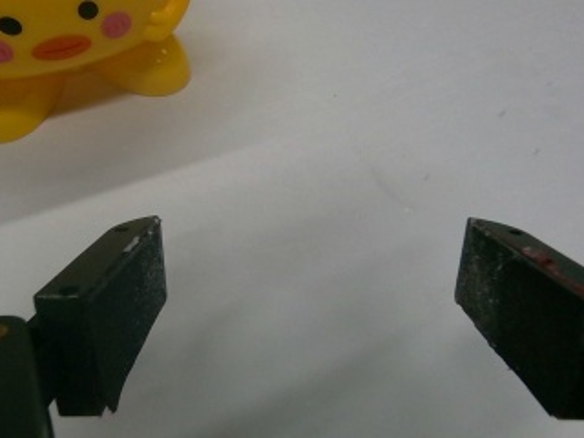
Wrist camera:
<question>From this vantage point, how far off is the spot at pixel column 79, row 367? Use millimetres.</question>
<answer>64 millimetres from the camera.</answer>
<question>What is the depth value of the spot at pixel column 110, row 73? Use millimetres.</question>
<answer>It's about 157 millimetres away.</answer>
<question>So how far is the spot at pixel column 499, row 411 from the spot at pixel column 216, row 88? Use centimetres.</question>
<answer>Roughly 15.1 centimetres.</answer>
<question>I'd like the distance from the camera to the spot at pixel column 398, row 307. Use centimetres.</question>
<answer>The camera is 12.4 centimetres from the spot at pixel column 398, row 307.</answer>
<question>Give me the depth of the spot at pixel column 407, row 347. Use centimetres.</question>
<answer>That's 11.8 centimetres.</answer>
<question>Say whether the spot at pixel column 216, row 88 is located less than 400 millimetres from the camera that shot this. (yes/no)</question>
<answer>yes</answer>
